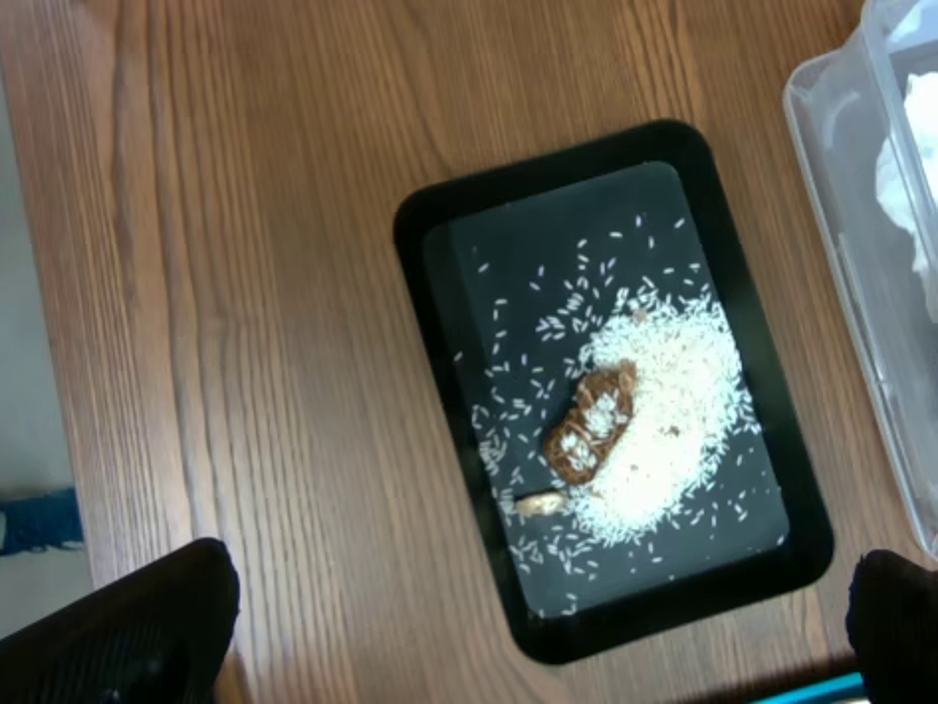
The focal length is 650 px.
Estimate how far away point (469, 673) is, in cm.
38.4
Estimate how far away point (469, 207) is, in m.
0.393
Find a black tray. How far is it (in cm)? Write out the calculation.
Location: (496, 225)
Endpoints: (541, 159), (683, 624)
Span in the image = √((683 − 541)² + (624 − 159)²) = 486 px
True span ≈ 28.7 cm
Distance from the camera = focal length × true span / span in the image = 650 × 28.7 / 486 = 38.4 cm
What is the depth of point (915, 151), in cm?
30.8
